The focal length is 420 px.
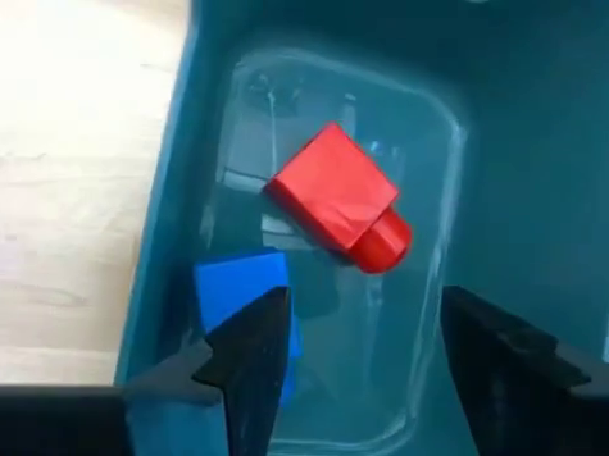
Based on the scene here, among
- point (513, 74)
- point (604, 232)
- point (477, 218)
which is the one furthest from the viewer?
point (477, 218)

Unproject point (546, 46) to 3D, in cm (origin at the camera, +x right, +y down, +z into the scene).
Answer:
(8.7, -6.5, 14.4)

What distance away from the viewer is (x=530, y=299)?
0.15 metres

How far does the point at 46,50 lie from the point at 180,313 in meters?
0.11

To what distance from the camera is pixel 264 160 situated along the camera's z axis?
0.17 m

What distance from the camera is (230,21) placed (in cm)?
14.4

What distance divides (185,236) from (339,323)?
0.07 meters

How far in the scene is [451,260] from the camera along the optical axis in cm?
18.9

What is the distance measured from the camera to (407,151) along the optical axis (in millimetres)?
187

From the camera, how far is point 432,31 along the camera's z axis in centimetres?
15.8

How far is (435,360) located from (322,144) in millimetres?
112

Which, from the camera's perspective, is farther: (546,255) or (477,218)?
(477,218)

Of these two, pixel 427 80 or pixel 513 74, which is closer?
pixel 513 74

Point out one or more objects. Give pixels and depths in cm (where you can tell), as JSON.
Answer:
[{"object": "blue block", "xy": [242, 295]}, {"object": "teal bin", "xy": [555, 190], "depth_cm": 14.9}, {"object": "small red block", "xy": [340, 200], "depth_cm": 15.0}]

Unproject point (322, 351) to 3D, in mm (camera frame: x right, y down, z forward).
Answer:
(8, 53, 179)

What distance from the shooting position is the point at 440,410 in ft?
0.58

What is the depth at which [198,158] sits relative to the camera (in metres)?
0.15

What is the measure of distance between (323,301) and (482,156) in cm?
9.8
